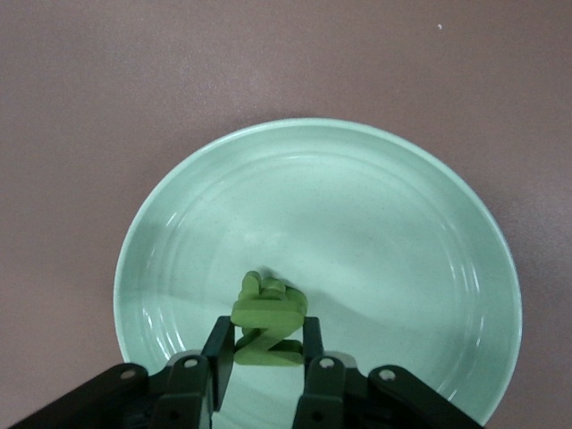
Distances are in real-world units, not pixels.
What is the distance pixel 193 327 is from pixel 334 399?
0.420ft

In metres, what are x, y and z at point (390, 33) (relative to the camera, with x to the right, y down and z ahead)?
(0.049, -0.090, 0.167)

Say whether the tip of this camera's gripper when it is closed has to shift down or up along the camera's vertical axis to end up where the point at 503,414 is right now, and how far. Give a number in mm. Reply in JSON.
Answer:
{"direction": "down", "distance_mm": 50}

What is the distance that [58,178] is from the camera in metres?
0.20

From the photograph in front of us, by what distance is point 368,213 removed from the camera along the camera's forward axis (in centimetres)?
18.0

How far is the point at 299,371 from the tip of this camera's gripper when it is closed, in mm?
48

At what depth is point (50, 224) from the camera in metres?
0.20

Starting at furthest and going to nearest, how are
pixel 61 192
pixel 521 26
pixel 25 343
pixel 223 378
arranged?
pixel 25 343 → pixel 61 192 → pixel 521 26 → pixel 223 378

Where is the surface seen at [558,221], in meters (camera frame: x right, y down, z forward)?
(0.138, 0.001, 0.175)

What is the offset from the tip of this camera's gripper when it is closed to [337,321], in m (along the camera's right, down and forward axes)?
(0.037, -0.005, 0.029)

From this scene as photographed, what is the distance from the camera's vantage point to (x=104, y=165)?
19.3cm

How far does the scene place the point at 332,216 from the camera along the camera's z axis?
18.2cm

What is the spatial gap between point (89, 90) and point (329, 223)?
148mm

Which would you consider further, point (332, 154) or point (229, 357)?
point (332, 154)

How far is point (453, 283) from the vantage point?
0.18m

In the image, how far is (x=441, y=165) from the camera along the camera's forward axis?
0.15 m

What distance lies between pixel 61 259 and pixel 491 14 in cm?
26.5

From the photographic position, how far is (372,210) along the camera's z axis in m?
0.18

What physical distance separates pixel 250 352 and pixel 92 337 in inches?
4.86

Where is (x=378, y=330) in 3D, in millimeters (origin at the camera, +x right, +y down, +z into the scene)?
(50, 62, 191)

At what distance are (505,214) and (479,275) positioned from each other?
0.04 m

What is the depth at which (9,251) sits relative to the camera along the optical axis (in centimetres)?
20.9

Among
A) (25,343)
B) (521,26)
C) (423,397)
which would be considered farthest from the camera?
(25,343)

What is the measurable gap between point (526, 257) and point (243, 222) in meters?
0.15

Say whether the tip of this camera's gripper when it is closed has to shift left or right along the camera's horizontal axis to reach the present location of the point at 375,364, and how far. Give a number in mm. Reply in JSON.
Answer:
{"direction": "right", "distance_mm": 59}

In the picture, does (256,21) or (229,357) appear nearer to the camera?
(229,357)

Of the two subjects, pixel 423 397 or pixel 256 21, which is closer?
pixel 423 397
